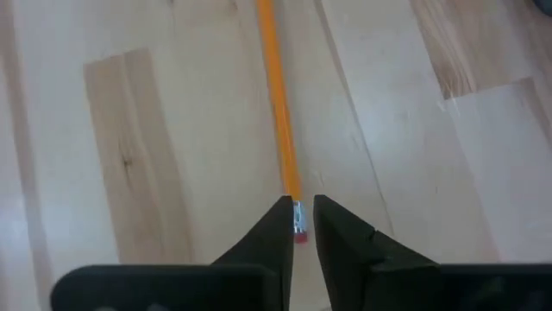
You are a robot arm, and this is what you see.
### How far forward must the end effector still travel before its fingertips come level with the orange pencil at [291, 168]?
That'd be 0.029 m.

